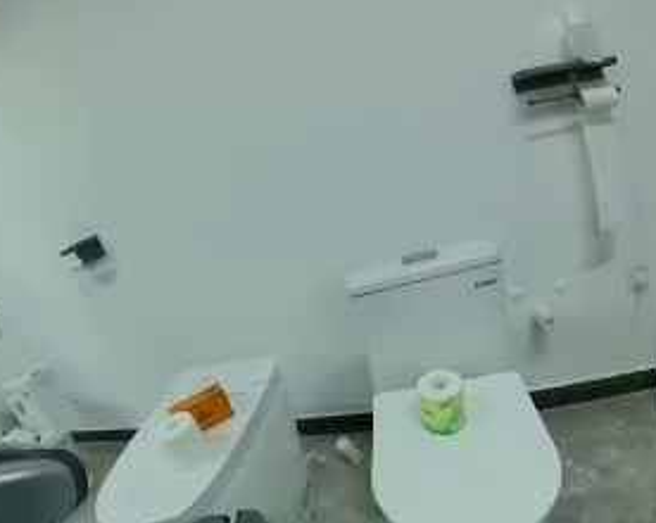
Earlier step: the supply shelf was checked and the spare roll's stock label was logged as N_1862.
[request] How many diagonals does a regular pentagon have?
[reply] Five
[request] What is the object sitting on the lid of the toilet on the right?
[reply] It is a roll of toilet paper in a green patterned wrapper.
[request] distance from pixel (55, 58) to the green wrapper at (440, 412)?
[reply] It's about 1799 mm.
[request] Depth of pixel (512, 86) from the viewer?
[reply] Somewhere near 1022 mm.
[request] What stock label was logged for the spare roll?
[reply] N_1862
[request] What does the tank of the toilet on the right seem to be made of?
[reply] White glazed ceramic
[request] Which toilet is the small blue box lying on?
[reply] The left one, but the box is orange, not blue.
